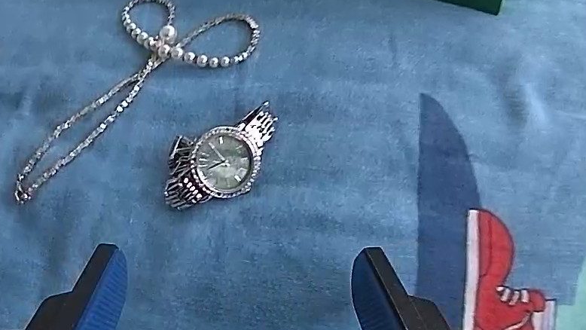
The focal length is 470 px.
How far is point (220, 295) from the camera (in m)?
0.136
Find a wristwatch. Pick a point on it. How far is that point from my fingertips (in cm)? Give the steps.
Where the fingertips would meet: at (243, 261), depth ≈ 12.9 cm
Wristwatch: at (218, 164), depth ≈ 15.9 cm
Ahead = object depth - fingertip depth = 15.9 - 12.9 = 3.0 cm
Right of the fingertips ≈ -0.8 cm
Down from the fingertips ≈ -2.6 cm
Total distance = √(ahead² + right² + down²) = √(3.0² + (-0.8)² + (-2.6)²) = 4.0 cm
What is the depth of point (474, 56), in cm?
17.4
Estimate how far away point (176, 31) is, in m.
0.211
